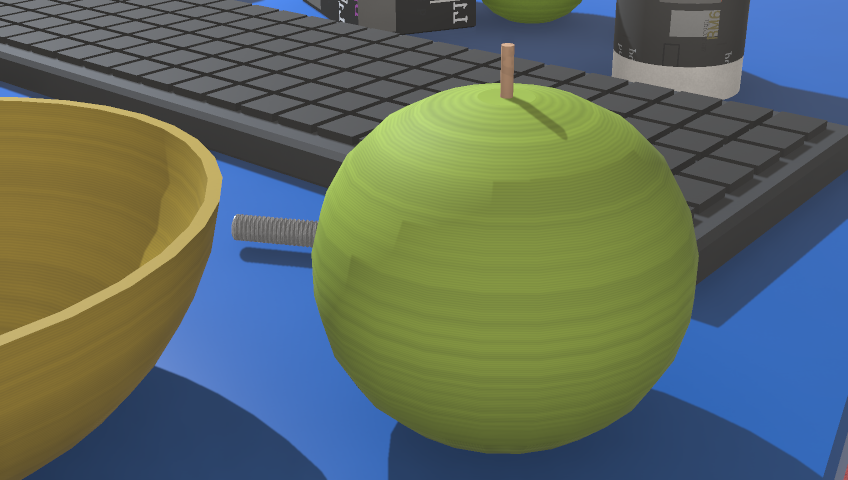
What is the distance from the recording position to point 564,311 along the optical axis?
0.189 metres

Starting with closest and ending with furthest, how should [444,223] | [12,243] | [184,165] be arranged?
[444,223] < [184,165] < [12,243]

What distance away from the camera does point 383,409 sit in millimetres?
216

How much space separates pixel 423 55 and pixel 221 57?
0.082 m

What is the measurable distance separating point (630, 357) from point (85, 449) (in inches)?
4.55

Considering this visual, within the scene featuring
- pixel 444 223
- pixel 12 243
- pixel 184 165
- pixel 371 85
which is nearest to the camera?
pixel 444 223

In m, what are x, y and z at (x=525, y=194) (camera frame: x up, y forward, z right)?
(0.008, 0.190, 0.018)

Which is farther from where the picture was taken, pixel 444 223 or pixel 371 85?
pixel 371 85

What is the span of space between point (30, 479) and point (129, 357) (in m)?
0.047

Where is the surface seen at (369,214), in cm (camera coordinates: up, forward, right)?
(0.5, 20.0, -1.0)

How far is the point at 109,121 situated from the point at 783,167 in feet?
0.654

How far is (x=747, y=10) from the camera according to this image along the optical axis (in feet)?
1.436

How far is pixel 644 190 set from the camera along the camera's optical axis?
0.200 meters

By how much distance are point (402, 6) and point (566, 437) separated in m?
0.364

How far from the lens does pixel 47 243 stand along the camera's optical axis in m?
0.275

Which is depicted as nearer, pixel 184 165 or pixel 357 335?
pixel 357 335

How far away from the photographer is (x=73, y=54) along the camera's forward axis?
45.2cm

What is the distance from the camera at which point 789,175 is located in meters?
0.331

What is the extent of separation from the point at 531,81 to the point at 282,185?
0.107m

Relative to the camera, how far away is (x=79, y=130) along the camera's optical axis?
0.896 feet

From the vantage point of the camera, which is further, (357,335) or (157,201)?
(157,201)

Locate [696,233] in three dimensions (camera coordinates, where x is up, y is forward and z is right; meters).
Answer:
(0.002, 0.293, 0.073)

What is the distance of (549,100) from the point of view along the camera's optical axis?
211mm
